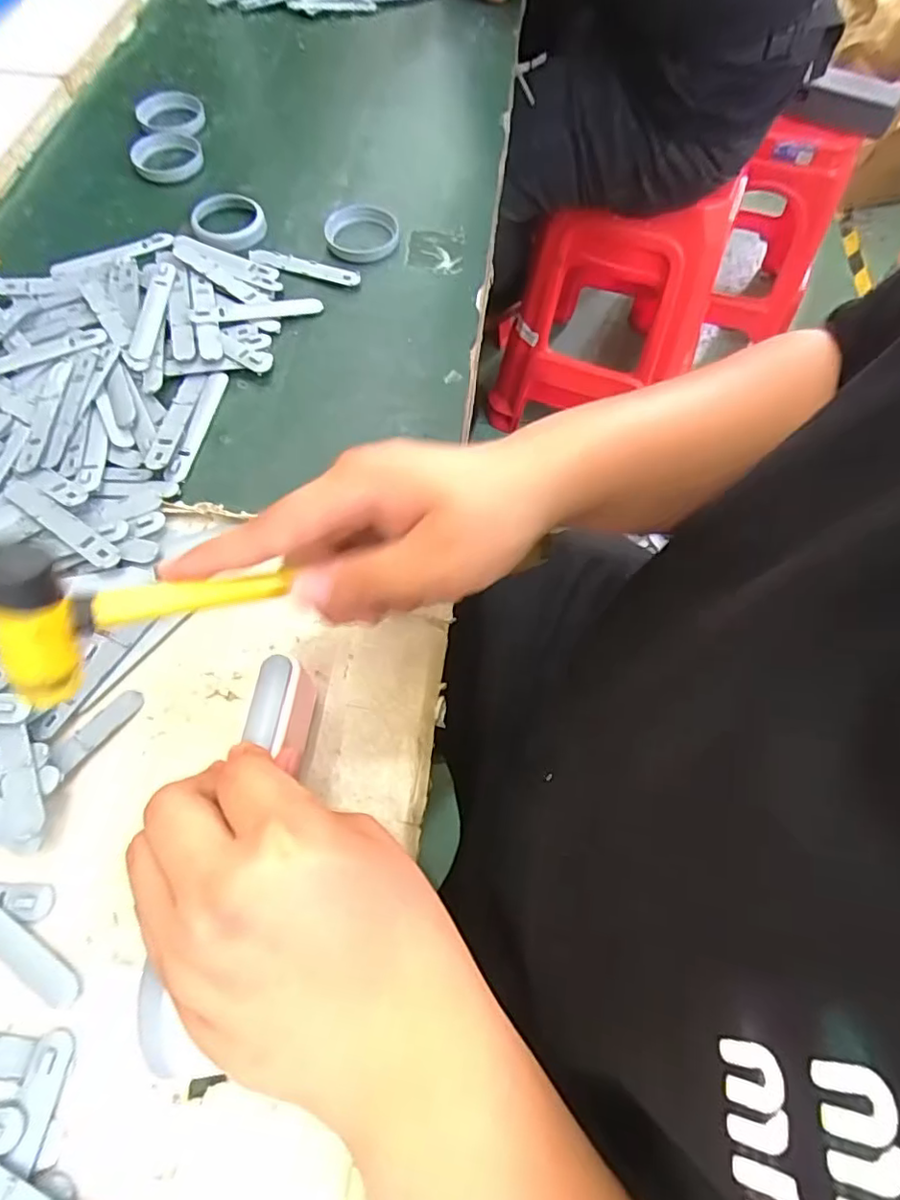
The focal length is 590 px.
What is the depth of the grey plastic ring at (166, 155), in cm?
52.2
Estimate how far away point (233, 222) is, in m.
0.468
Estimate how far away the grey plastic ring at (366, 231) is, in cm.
47.6
